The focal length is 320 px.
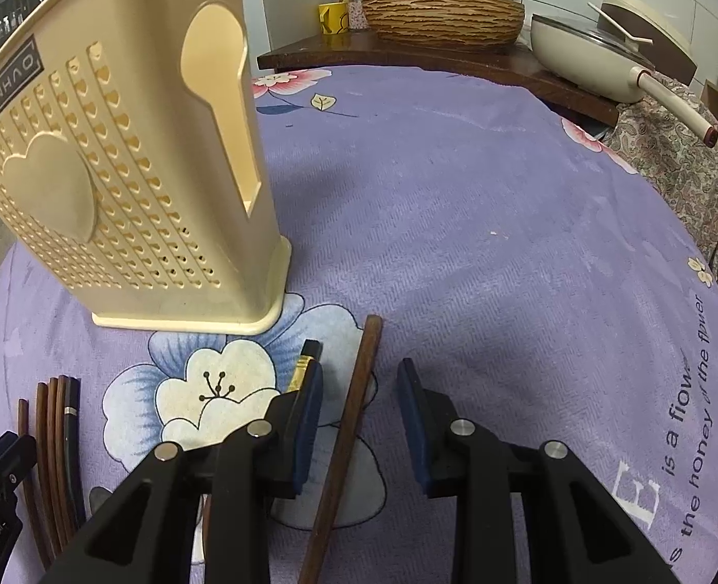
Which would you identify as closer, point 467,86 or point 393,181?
point 393,181

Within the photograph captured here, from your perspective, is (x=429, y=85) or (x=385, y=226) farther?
(x=429, y=85)

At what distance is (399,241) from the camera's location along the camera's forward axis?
0.171 meters

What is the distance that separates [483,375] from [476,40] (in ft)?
2.178

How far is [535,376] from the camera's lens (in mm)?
119

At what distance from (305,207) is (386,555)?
0.191 meters

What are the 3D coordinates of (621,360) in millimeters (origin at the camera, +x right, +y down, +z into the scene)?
(133, 35, 116)

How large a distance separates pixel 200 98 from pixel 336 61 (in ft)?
2.106

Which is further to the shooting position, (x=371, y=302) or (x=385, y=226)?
(x=385, y=226)

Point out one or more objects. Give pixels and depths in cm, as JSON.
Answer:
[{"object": "brown stick", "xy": [353, 417], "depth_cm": 11.8}, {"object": "cream holder", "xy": [143, 171], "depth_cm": 6.8}]

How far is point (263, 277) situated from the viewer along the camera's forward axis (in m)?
0.136

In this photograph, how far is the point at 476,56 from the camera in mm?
476

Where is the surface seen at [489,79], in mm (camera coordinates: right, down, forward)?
(242, -390, 450)

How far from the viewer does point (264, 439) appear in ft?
0.233

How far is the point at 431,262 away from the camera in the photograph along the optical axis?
0.161m

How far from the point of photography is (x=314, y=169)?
0.723 ft

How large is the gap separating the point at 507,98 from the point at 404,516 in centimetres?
40.2

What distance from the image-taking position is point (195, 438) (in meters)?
0.115
